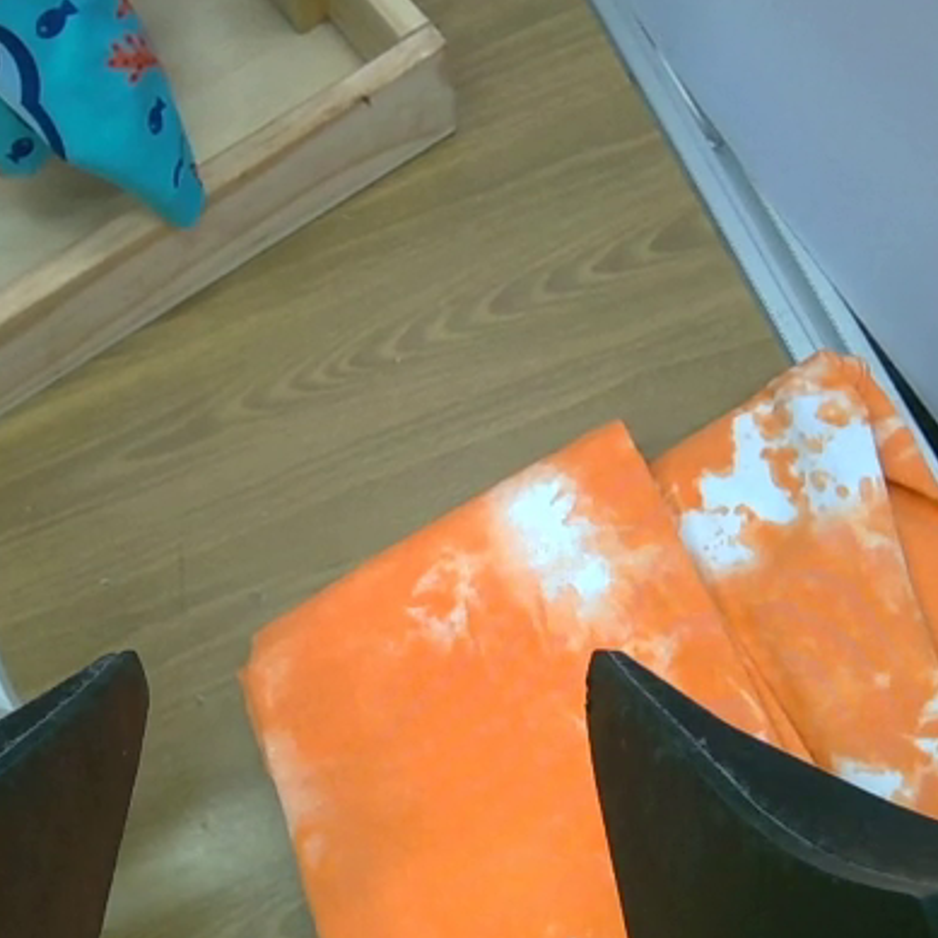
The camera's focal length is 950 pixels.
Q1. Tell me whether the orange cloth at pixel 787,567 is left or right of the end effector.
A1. right

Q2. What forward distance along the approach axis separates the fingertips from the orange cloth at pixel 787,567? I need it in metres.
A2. 0.126

